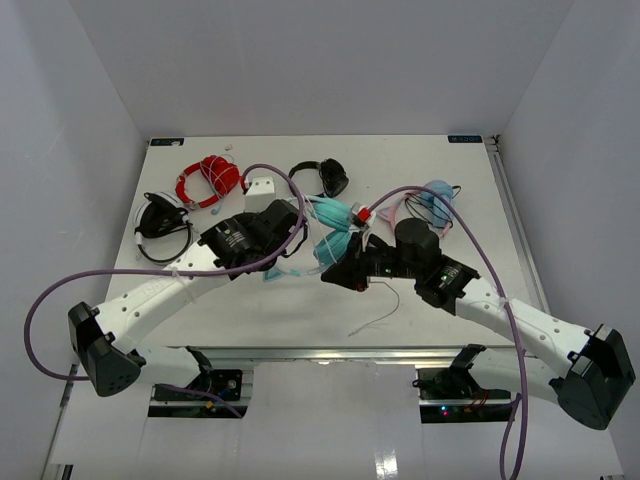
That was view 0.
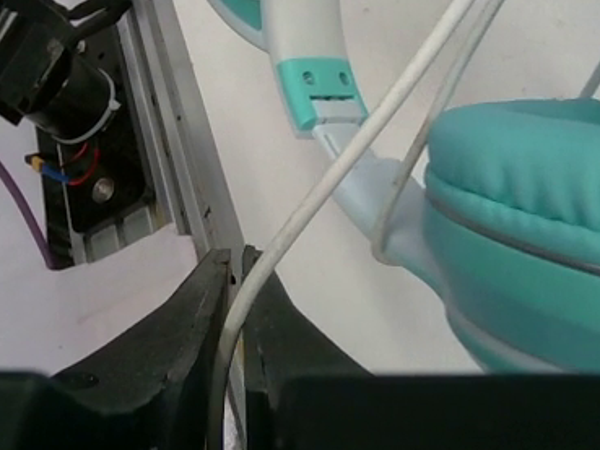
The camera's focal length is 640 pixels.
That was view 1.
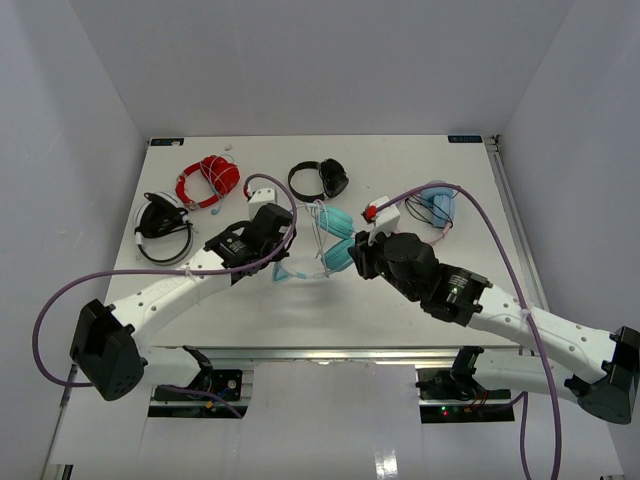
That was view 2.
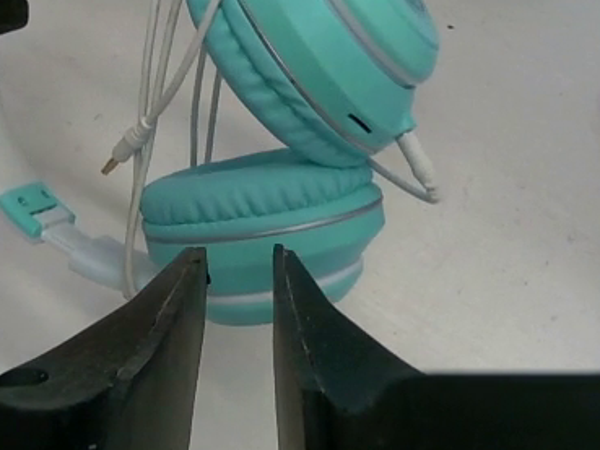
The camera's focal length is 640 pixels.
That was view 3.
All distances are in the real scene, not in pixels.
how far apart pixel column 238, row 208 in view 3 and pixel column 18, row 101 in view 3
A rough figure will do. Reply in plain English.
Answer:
Roughly 28cm.
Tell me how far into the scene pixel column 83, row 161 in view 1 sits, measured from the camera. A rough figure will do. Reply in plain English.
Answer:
Depth: 48cm.
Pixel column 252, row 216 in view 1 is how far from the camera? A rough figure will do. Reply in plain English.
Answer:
Maybe 41cm.
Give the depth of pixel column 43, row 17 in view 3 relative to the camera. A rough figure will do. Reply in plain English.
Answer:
42cm or so.
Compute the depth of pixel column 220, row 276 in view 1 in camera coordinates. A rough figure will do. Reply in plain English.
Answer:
The depth is 12cm.
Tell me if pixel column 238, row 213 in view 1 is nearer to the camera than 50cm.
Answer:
Yes.
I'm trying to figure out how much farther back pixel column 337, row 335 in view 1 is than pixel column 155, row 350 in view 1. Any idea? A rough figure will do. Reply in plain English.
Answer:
Approximately 28cm.
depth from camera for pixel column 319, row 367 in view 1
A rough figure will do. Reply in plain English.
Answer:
Its depth is about 8cm.
